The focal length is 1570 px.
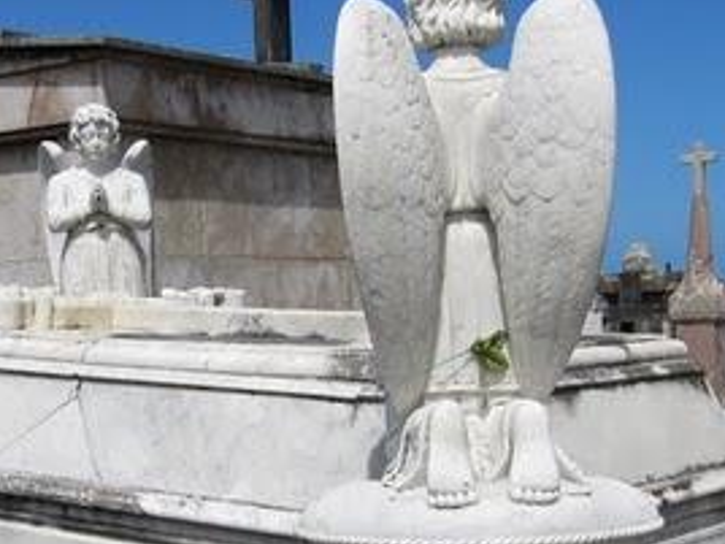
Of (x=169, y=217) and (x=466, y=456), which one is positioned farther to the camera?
(x=169, y=217)

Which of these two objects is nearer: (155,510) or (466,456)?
(466,456)

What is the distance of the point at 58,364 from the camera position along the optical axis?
16.7ft

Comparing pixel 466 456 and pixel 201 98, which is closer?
pixel 466 456

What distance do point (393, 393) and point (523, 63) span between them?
0.80 m

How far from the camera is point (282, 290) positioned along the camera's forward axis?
11.4m

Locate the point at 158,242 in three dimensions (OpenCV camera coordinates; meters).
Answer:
(-1.33, -0.19, 10.17)

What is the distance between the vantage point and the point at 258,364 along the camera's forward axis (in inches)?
185

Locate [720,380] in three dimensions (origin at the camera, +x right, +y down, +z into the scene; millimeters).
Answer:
(4521, 1377, 20204)

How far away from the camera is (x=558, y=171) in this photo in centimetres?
346

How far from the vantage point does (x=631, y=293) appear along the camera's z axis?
24.5 m

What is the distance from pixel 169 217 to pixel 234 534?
6150mm

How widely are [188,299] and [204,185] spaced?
3157mm

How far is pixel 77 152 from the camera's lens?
8.09 metres

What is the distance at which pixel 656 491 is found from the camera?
190 inches

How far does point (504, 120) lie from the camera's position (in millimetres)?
3525

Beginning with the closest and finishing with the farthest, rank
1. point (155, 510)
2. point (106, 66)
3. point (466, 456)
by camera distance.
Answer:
point (466, 456) → point (155, 510) → point (106, 66)

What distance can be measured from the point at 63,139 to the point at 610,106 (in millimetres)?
6832

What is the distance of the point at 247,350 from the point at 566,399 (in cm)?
98

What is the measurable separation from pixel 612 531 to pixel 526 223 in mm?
701

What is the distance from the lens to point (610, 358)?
5.12 meters

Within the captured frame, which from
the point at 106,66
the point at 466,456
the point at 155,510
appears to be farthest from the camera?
the point at 106,66

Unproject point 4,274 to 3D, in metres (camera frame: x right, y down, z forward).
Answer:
(-2.33, 0.02, 10.10)
